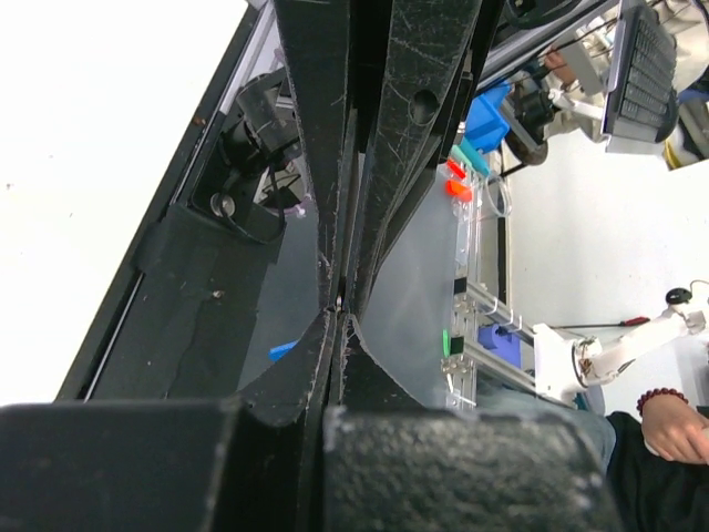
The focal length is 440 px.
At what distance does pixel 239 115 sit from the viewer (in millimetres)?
506

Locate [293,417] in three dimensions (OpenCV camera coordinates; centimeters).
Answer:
(-0.9, 2.1, 6.3)

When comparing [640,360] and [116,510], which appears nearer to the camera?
[116,510]

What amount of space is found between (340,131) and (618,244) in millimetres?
2566

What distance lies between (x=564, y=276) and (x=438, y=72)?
2.582 metres

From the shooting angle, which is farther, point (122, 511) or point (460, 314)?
point (460, 314)

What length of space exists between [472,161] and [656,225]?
171.9 cm

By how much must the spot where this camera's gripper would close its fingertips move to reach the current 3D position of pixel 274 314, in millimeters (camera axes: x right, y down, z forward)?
(-89, 35, 379)

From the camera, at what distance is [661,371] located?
1918 millimetres

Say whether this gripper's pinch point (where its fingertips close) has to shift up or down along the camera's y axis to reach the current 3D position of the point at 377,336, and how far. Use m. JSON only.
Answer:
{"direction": "down", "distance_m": 0.080}

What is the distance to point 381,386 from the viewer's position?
8.4 centimetres

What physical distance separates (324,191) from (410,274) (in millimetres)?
615

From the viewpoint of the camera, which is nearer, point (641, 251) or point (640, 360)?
point (640, 360)

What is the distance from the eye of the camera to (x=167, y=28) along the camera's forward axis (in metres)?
0.522

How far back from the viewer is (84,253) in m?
0.401

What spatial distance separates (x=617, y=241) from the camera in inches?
89.98

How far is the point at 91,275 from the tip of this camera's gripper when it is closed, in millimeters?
345

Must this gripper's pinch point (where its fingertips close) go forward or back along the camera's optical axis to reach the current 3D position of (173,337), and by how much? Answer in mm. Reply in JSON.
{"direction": "forward", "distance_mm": 287}

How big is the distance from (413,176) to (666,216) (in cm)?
254.6

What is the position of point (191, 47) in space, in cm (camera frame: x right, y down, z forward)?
(-20.1, -27.9, 53.8)

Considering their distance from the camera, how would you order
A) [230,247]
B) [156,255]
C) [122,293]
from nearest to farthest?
1. [122,293]
2. [156,255]
3. [230,247]

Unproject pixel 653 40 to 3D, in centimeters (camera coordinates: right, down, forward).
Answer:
(40.5, -31.0, 57.9)

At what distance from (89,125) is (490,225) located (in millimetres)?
2651

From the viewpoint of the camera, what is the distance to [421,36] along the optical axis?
11.2cm

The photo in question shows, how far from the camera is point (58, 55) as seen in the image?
42.6cm

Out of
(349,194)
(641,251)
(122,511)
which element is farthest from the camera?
(641,251)

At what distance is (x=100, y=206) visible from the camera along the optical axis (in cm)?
42.0
